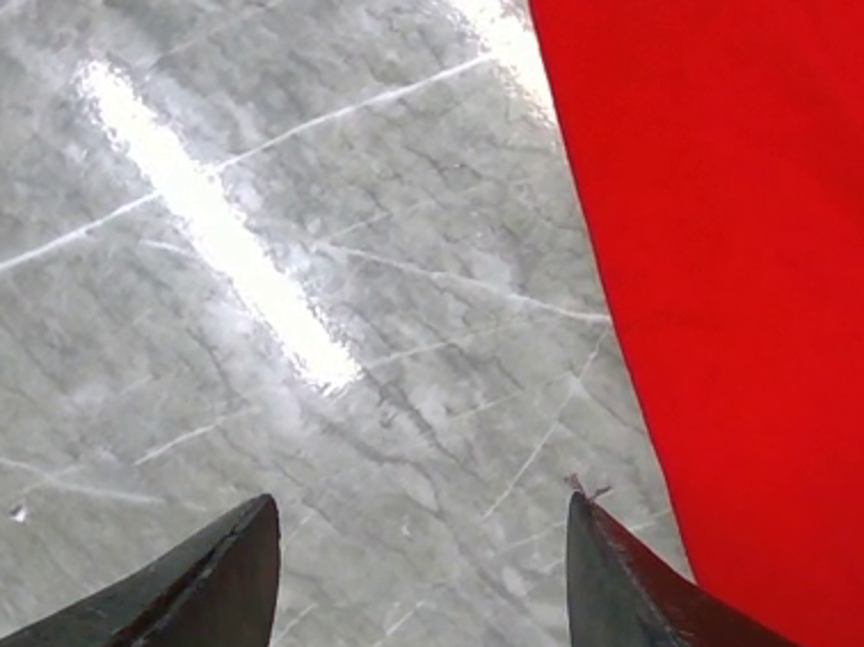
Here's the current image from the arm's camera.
fingertip-to-red cloth at pixel <856, 97> distance (centimeters):
16.6
